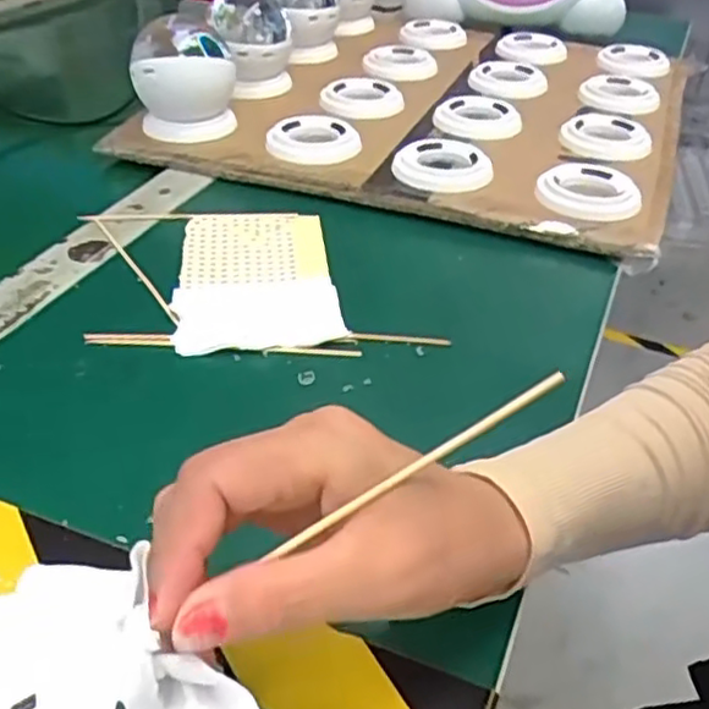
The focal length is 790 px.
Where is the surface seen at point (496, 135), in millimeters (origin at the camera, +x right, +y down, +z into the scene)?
(121, -185, 669)

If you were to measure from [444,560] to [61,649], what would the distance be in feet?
0.339

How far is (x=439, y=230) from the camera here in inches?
21.58

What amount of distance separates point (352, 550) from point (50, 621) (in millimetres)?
80

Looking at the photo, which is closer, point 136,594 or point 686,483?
point 136,594

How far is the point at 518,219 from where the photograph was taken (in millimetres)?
542

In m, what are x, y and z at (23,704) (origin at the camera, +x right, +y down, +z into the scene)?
(-0.077, 0.082, 0.183)

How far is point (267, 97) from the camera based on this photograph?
2.432 ft

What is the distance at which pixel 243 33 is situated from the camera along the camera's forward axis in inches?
27.85

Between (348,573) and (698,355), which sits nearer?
(348,573)

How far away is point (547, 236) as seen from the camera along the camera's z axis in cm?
53.0

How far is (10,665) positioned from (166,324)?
26.7 centimetres

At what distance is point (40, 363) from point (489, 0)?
80.6cm

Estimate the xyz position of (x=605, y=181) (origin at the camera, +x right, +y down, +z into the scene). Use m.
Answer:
(0.183, -0.126, 0.573)

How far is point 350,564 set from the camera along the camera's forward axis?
0.674 ft

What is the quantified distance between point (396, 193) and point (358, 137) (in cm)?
9.4

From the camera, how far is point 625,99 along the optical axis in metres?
0.727

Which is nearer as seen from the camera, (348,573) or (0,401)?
(348,573)

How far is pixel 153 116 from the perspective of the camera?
2.107 ft

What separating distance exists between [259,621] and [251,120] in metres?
0.578

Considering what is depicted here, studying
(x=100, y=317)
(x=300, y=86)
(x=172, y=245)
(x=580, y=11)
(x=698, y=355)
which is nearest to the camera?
(x=698, y=355)

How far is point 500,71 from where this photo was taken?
780 millimetres

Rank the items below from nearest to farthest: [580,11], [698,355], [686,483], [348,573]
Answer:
[348,573], [686,483], [698,355], [580,11]
